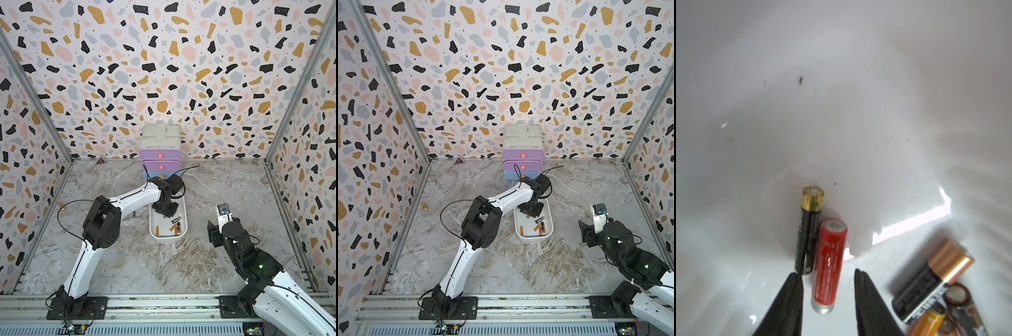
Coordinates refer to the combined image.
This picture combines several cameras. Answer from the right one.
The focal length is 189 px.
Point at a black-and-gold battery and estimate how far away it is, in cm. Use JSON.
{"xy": [808, 229], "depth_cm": 9.6}
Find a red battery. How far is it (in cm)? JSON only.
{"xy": [828, 265], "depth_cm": 9.5}
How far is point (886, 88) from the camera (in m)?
0.078
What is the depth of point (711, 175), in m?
0.094
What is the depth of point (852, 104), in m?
0.080
